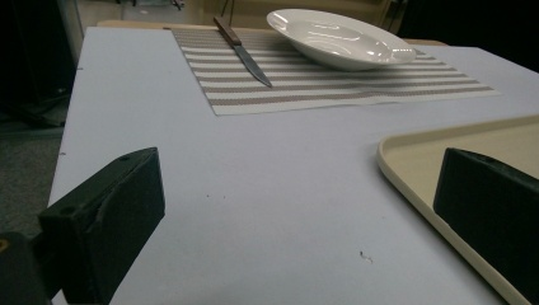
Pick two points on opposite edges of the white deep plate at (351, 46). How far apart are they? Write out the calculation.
Physical size: about 18.8 cm
Edges: (267, 20), (406, 62)
Apparent size = sqrt((406 - 267)^2 + (62 - 20)^2) = 145 px
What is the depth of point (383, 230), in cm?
16.9
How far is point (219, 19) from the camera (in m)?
0.42
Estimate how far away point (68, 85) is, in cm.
128.5
